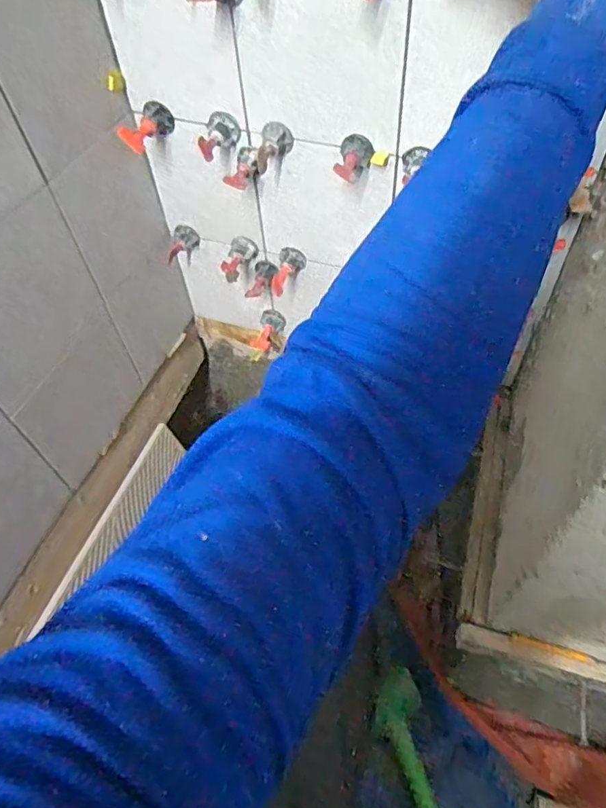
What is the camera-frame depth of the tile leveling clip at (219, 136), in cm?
50.7
